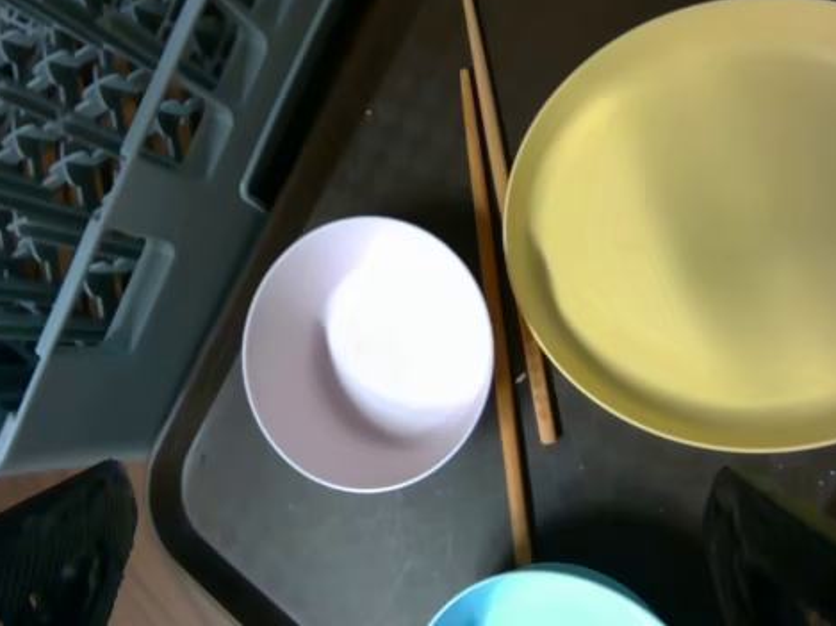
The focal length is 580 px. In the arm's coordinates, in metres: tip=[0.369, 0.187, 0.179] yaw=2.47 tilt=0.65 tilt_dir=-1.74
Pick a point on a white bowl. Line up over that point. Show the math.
White bowl: pixel (368, 332)
Spot straight below the gripper: (547, 428)
Gap right in the picture ≈ -0.089 m
Gap up in the picture ≈ 0.047 m
Picture right, in the arm's axes = (cos(yaw), sin(yaw)) = (cos(2.47), sin(2.47)) = (-0.783, 0.622)
Picture up, in the arm's axes = (-sin(yaw), cos(yaw)) = (-0.622, -0.783)
Move = gap right × picture right + gap up × picture up = -0.089 × (-0.783, 0.622) + 0.047 × (-0.622, -0.783) = (0.040, -0.092) m
New position = tip + move = (0.369, 0.187) + (0.040, -0.092) = (0.409, 0.095) m
Distance to move = √(0.040² + (-0.092)²) = 0.100 m
Lined up to begin with (within 0.02 m)? 0.100 ≥ 0.02, so no
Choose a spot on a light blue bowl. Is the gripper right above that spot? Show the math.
Light blue bowl: pixel (537, 584)
Spot straight below the gripper: (547, 428)
Gap right in the picture ≈ -0.003 m
Gap up in the picture ≈ -0.061 m
Picture right, in the arm's axes = (cos(yaw), sin(yaw)) = (cos(2.47), sin(2.47)) = (-0.783, 0.622)
Picture up, in the arm's axes = (-sin(yaw), cos(yaw)) = (-0.622, -0.783)
Move = gap right × picture right + gap up × picture up = -0.003 × (-0.783, 0.622) + (-0.061) × (-0.622, -0.783) = (0.040, 0.046) m
New position = tip + move = (0.369, 0.187) + (0.040, 0.046) = (0.409, 0.233) m
Distance to move = √(0.040² + 0.046²) = 0.061 m
Lined up (within 0.02 m)? 0.061 ≥ 0.02, so no
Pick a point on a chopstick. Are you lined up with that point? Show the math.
Chopstick: pixel (491, 270)
Spot straight below the gripper: (547, 428)
Gap right in the picture ≈ -0.025 m
Gap up in the picture ≈ 0.075 m
Picture right, in the arm's axes = (cos(yaw), sin(yaw)) = (cos(2.47), sin(2.47)) = (-0.783, 0.622)
Picture up, in the arm's axes = (-sin(yaw), cos(yaw)) = (-0.622, -0.783)
Move = gap right × picture right + gap up × picture up = -0.025 × (-0.783, 0.622) + 0.075 × (-0.622, -0.783) = (-0.027, -0.074) m
New position = tip + move = (0.369, 0.187) + (-0.027, -0.074) = (0.342, 0.113) m
Distance to move = √((-0.027)² + (-0.074)²) = 0.079 m
Lined up (within 0.02 m)? 0.079 ≥ 0.02, so no
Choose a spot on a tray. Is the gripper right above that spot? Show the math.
Tray: pixel (307, 555)
Spot straight below the gripper: (547, 428)
Gap right in the picture ≈ -0.125 m
Gap up in the picture ≈ -0.070 m
Picture right, in the arm's axes = (cos(yaw), sin(yaw)) = (cos(2.47), sin(2.47)) = (-0.783, 0.622)
Picture up, in the arm's axes = (-sin(yaw), cos(yaw)) = (-0.622, -0.783)
Move = gap right × picture right + gap up × picture up = -0.125 × (-0.783, 0.622) + (-0.070) × (-0.622, -0.783) = (0.141, -0.023) m
New position = tip + move = (0.369, 0.187) + (0.141, -0.023) = (0.510, 0.164) m
Distance to move = √(0.141² + (-0.023)²) = 0.143 m
Lined up (within 0.02 m)? 0.143 ≥ 0.02, so no
